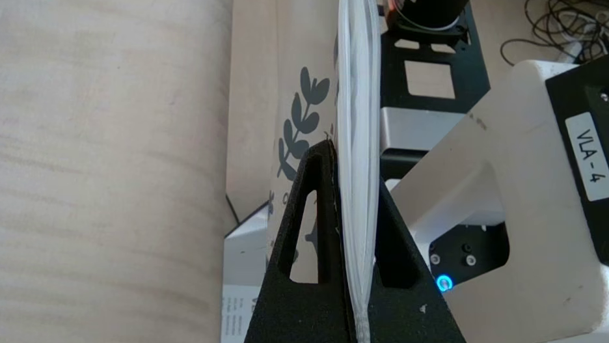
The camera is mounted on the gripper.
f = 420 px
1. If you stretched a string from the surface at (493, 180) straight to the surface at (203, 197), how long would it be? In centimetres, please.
~17.9 cm
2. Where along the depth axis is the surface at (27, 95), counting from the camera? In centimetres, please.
~22.6 cm
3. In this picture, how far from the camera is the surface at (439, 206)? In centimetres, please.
~31.6 cm
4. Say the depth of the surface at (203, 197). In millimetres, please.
~229 mm
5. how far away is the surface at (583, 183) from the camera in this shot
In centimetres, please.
~18.1 cm
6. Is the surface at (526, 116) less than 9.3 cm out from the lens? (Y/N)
N
